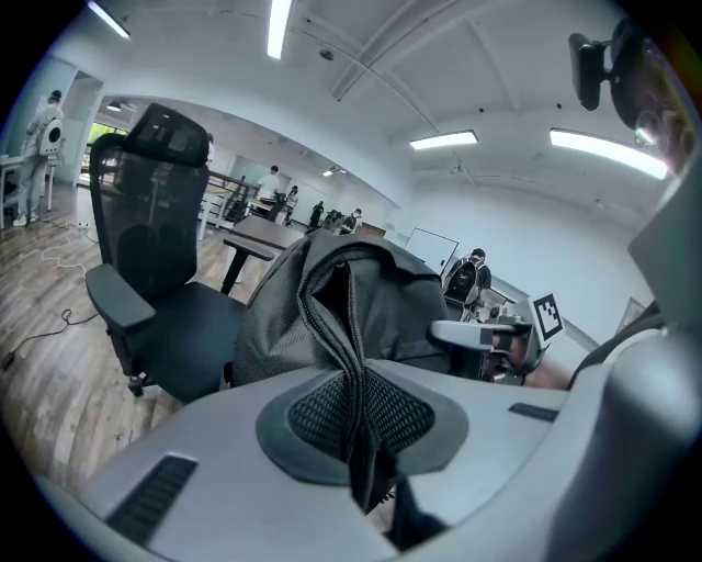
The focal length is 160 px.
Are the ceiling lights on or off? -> They are on.
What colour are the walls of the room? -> The walls are white.
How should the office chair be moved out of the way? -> Push it gently by the backrest or an armrest so it rolls on its casters, keeping clear of the cables on the floor.
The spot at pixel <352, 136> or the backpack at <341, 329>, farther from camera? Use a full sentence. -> Between the spot at pixel <352, 136> and the backpack at <341, 329>, the greater distance from the camera belongs to the spot at pixel <352, 136>.
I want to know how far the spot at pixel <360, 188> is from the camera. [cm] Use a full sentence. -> The spot at pixel <360, 188> appears at a camera distance of 496 cm.
